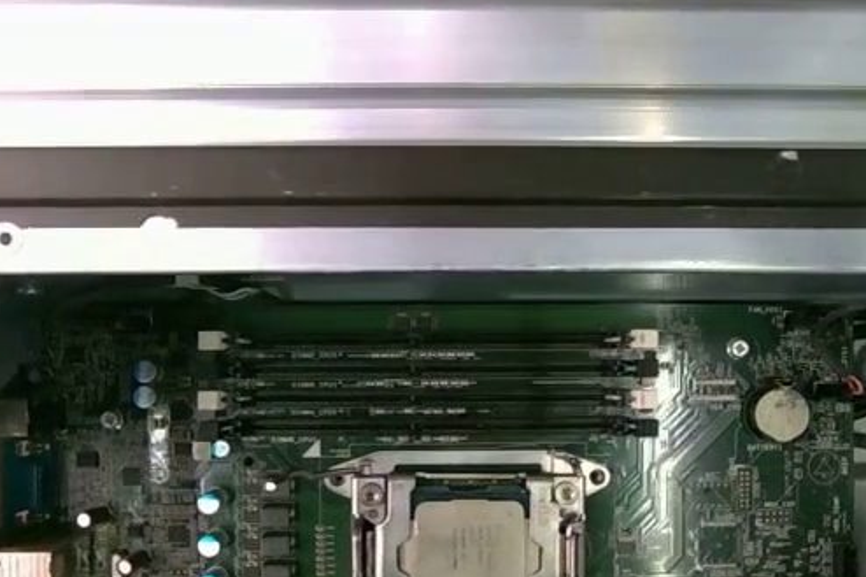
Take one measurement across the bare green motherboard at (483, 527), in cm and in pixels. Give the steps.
Actual span ~ 28.1 cm
Endpoints: (83, 537), (850, 518)
Span in pixels = sqrt((850 - 83)**2 + (537 - 518)**2) = 767 px
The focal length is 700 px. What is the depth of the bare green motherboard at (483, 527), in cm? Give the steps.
Distance from the camera = focal length * actual span / span in pixels = 700 * 28.1 / 767 = 25.6 cm
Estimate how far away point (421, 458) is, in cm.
25.1
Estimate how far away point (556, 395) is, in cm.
25.0
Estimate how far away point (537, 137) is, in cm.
27.8
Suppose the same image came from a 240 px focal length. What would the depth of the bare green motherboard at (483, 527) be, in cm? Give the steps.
Distance from the camera = focal length * actual span / span in pixels = 240 * 28.1 / 767 = 8.8 cm
